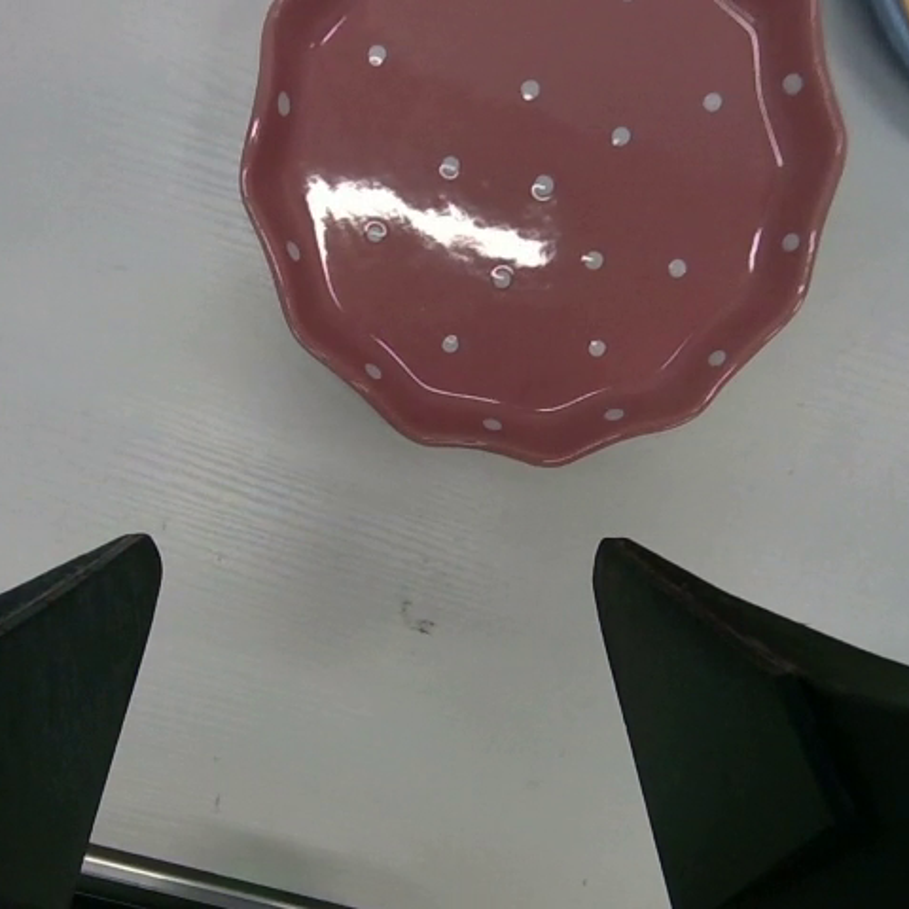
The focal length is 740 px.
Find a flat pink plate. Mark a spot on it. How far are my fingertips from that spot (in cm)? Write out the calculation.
Where the fingertips would meet: at (376, 550), depth ≈ 14.9 cm
Flat pink plate: at (544, 209), depth ≈ 25.3 cm
Forward = object depth - fingertip depth = 25.3 - 14.9 = 10.4 cm
Right of the fingertips ≈ 5.4 cm
Down from the fingertips ≈ -10.5 cm
Total distance = sqrt(forward^2 + right^2 + down^2) = sqrt(10.4^2 + 5.4^2 + (-10.5)^2) = 15.7 cm
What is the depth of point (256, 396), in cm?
27.3
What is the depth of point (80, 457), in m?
0.276
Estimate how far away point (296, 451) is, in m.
0.278
